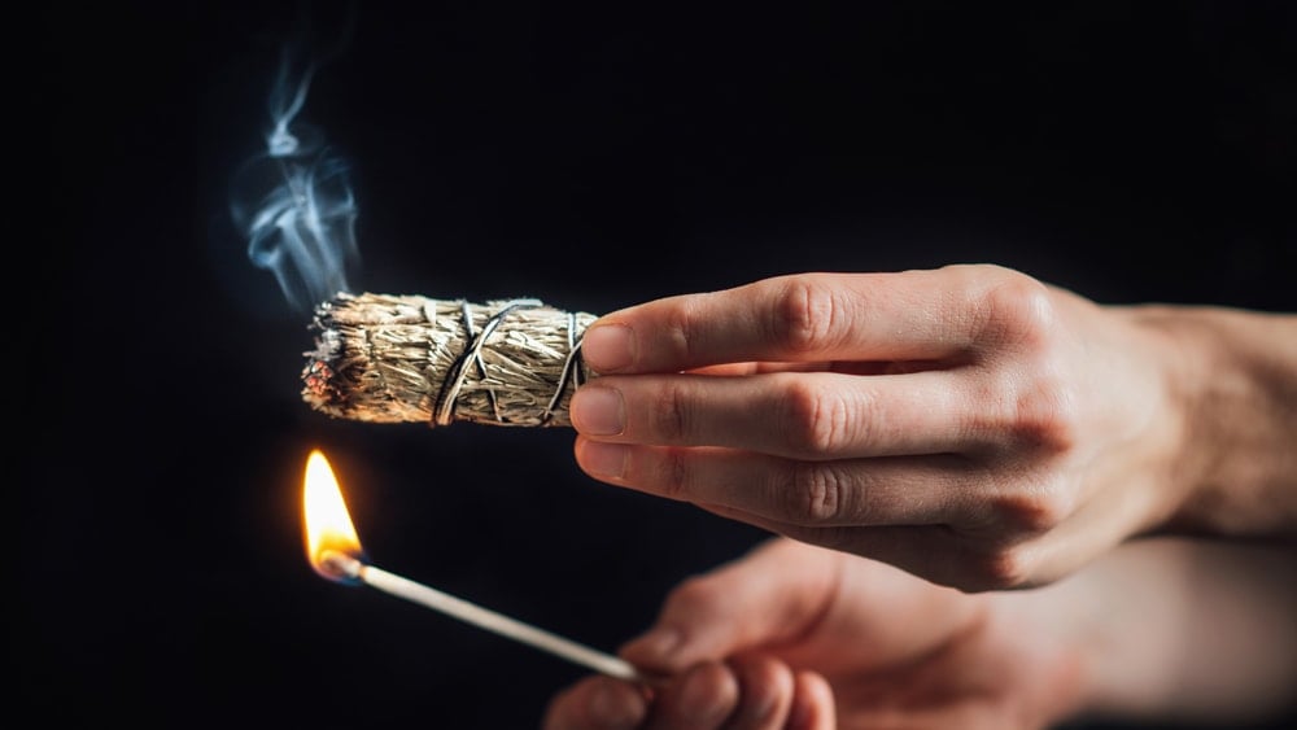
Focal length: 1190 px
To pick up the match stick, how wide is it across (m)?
0.003 meters.
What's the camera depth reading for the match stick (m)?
0.237 meters.
